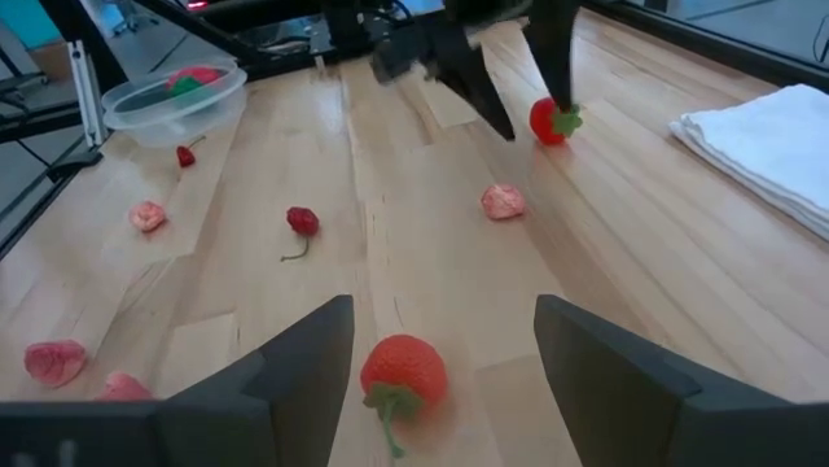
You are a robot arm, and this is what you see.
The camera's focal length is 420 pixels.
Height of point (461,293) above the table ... 0.000 metres
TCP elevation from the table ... 0.109 metres
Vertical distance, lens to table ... 0.195 metres
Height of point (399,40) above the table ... 0.121 metres
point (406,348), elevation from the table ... 0.029 metres
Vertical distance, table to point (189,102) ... 0.040 metres
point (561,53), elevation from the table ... 0.086 metres
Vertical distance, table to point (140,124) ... 0.038 metres
